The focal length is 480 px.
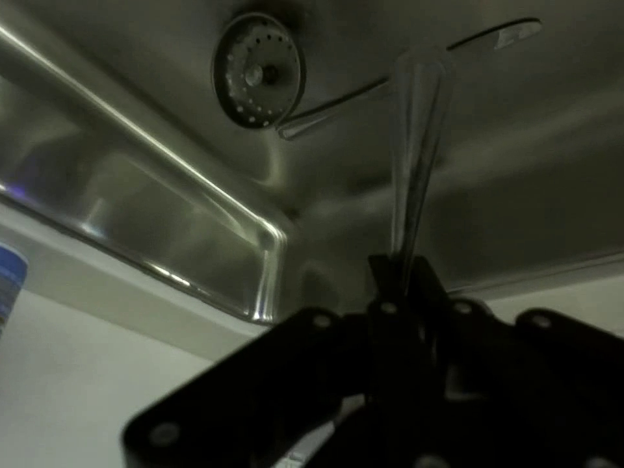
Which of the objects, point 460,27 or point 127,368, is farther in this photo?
point 127,368

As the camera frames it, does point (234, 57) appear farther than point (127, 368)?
No

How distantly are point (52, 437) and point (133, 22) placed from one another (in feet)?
1.235

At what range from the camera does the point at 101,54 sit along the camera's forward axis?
0.375 metres

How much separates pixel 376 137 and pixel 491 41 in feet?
0.397

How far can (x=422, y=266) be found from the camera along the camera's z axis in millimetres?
158

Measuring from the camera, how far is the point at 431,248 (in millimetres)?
445

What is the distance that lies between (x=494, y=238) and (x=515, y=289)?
0.049 meters

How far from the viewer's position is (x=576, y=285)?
1.216 feet

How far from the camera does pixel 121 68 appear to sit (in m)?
0.384

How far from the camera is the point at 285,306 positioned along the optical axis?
1.689ft

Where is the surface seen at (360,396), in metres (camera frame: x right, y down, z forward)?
(0.013, 0.045, 0.132)

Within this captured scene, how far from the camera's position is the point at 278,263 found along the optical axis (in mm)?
532

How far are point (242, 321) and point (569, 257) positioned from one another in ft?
1.012

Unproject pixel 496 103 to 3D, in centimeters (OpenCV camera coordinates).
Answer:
(15.0, -10.7, 39.1)

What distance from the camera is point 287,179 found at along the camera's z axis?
48.7 centimetres

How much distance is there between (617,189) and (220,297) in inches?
14.36

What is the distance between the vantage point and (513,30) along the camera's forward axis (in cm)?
33.6

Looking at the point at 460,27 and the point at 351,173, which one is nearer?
the point at 460,27

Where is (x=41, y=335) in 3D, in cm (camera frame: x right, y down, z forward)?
(-25.9, 9.7, 45.6)

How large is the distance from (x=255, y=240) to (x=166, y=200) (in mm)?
112
